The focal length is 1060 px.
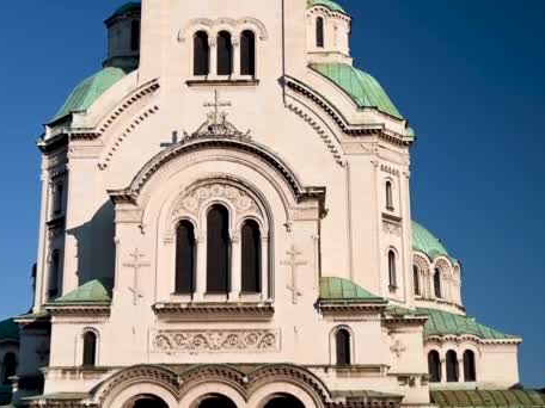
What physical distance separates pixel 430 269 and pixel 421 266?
51cm

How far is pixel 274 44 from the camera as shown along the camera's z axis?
41.1m

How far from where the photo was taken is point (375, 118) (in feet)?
135

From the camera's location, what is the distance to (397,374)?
37888 mm

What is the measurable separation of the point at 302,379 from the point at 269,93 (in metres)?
12.6

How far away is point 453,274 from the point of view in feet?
168

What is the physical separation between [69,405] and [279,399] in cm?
662

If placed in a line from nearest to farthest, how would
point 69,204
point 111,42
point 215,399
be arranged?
point 215,399 → point 69,204 → point 111,42

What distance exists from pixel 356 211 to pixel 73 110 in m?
12.2

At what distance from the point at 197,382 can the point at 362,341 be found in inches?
222

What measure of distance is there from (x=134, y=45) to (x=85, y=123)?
8.37m

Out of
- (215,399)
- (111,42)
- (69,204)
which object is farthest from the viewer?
(111,42)

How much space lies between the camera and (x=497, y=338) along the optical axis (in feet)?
150

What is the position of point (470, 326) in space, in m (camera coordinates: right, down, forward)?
(8.66, 5.37, 46.46)

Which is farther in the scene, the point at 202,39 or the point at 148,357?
the point at 202,39

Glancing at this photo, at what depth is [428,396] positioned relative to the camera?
38.2 m

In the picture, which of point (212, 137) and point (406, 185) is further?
point (406, 185)

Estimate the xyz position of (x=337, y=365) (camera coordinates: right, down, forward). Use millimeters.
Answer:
(2094, 5208, 34037)

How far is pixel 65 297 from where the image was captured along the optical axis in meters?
35.5

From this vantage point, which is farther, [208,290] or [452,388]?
[452,388]

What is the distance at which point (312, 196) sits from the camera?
3562 cm

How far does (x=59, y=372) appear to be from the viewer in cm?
3418

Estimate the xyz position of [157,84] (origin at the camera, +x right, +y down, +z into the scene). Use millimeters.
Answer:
(-4425, -4609, 40497)
